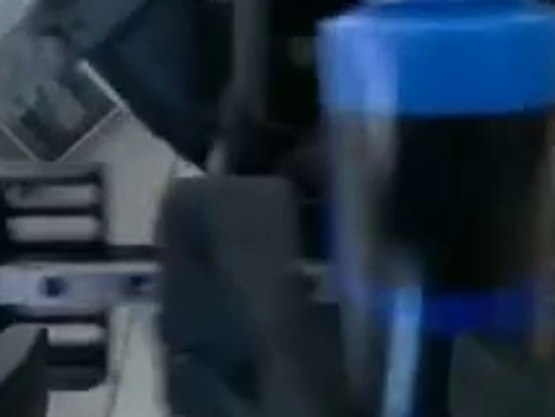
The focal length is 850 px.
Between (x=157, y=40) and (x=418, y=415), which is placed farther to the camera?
(x=157, y=40)

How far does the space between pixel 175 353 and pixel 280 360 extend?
0.045m

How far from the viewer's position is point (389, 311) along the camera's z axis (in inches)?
4.91

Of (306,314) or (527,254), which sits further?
(306,314)

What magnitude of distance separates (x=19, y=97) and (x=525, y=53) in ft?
15.214

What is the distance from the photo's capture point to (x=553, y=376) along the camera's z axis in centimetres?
9.2

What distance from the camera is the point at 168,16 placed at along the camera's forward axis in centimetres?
25.9

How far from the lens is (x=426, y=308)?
0.122 metres

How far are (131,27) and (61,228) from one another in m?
0.082

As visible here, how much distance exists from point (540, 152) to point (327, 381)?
0.167ft

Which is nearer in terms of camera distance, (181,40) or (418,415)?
(418,415)

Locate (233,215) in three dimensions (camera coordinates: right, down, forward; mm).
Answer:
(-10, 1, 178)

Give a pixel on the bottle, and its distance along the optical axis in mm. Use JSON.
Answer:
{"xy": [446, 136], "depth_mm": 117}

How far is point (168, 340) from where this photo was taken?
190mm

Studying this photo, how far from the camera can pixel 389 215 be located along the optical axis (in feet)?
0.399

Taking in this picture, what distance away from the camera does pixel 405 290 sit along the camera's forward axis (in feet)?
0.403

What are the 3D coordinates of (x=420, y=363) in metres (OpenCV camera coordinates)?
(0.020, 0.022, 0.124)

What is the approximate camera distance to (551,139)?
119 mm
